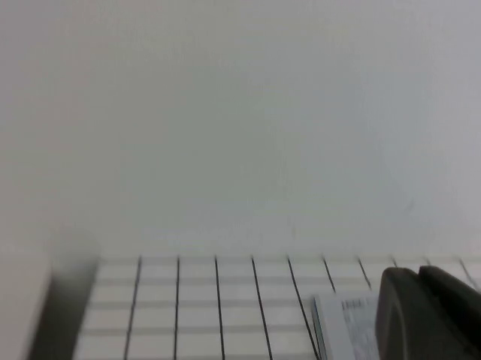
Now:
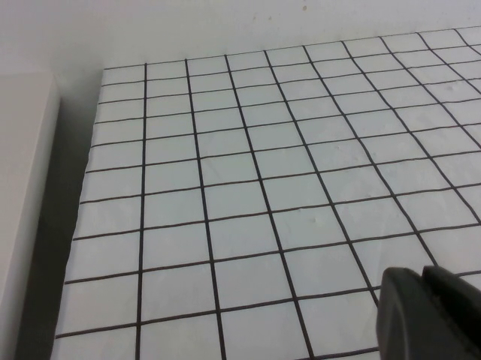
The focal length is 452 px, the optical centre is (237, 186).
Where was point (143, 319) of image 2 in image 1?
out of view
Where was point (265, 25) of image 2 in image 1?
[255, 237]
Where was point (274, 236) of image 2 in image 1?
out of view
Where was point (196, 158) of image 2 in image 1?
out of view
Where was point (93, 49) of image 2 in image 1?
[93, 242]
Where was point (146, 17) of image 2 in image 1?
[148, 222]
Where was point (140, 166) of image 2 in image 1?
out of view
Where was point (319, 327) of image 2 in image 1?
out of view
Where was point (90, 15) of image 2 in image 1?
[97, 217]
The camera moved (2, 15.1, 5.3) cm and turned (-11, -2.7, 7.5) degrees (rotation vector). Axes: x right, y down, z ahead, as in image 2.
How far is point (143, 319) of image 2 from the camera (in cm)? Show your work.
Same point in image 1: out of view, so can't triangulate
Depth ~ 31.2 cm
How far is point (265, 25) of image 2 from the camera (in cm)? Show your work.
Same point in image 1: (255, 237)
Lens distortion: small
Without the rotation = (255, 237) rotated by (11, 2.7, -7.5) degrees = (277, 146)
Parallax in y = 146 - 25 = 121 px
Pixels from centre = 146 - 186 = -40 px
Depth = (focal length * move down - pixels from centre * move ahead) / parallax = (452 * 15.1 - (-40) * 5.3) / 121 = (6825.2 - (-212)) / 121 = 7037.2 / 121 = 58.2 cm
